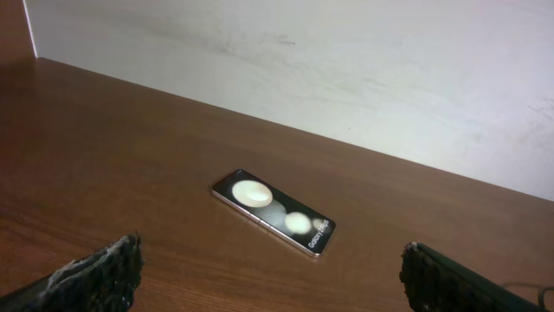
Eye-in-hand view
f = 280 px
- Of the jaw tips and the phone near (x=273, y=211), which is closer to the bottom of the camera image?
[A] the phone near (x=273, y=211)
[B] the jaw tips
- B
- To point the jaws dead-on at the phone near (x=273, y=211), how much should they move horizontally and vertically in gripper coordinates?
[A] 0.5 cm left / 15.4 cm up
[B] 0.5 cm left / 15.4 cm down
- B
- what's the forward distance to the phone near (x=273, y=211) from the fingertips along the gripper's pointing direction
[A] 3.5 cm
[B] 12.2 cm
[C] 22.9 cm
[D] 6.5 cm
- C
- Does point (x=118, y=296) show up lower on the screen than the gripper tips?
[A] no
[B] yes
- B
